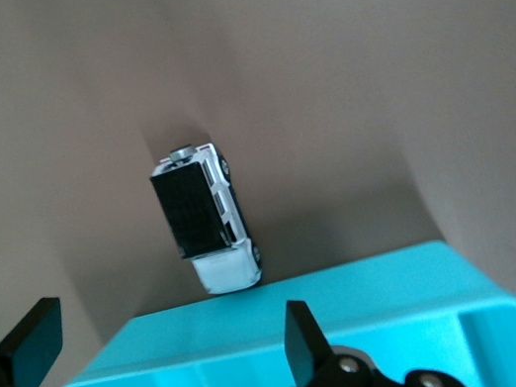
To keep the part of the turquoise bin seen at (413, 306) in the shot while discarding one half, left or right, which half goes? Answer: Left.
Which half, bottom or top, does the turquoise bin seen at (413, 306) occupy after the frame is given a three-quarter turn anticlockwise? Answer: Bottom.
